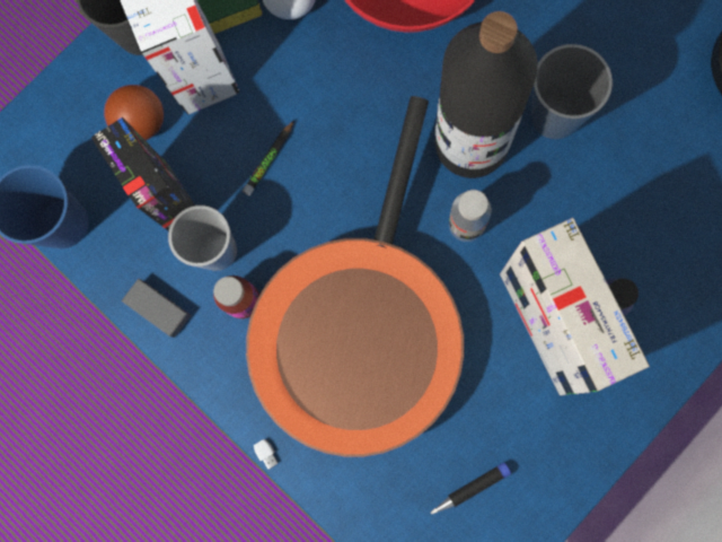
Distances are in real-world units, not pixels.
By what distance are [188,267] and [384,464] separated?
32.2 centimetres

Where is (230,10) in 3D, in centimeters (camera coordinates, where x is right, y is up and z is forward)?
(-15.5, 31.0, 103.3)

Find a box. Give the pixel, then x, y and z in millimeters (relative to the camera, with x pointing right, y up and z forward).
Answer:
(571,312), at (194, -38, 792)

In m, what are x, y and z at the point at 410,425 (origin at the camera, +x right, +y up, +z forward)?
(0.054, -0.170, 0.952)

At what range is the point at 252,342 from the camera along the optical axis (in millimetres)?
961

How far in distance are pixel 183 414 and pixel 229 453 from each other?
0.120 meters

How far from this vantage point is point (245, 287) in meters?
0.943

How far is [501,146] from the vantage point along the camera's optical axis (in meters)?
0.917

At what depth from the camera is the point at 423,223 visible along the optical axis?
1.014 m

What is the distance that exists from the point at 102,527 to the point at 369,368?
3.144ft

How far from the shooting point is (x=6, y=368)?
5.763 ft

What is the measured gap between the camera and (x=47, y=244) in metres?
0.968

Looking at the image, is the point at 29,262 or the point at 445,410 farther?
the point at 29,262

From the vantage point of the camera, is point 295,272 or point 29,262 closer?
point 295,272

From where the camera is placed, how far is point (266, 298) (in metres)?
0.970

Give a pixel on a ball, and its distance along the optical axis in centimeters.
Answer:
[135, 110], 98.7 centimeters

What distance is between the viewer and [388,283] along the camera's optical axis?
1.000 m

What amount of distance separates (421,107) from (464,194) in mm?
118

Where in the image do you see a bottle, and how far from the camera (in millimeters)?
[469, 216], 912 millimeters

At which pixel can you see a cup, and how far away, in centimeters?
[202, 238], 101.5 centimeters
